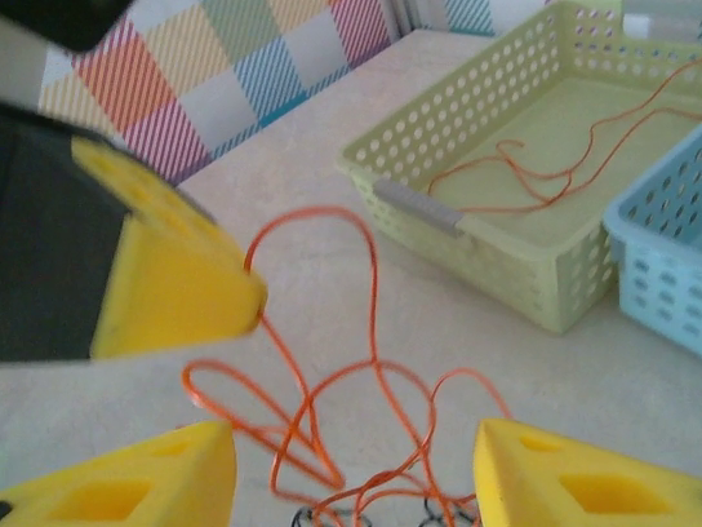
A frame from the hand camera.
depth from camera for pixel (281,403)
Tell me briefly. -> I'd estimate 13.8 inches.
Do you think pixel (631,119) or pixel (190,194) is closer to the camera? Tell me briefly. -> I'd say pixel (631,119).
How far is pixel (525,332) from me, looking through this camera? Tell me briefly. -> It's roughly 12.9 inches from the lens.
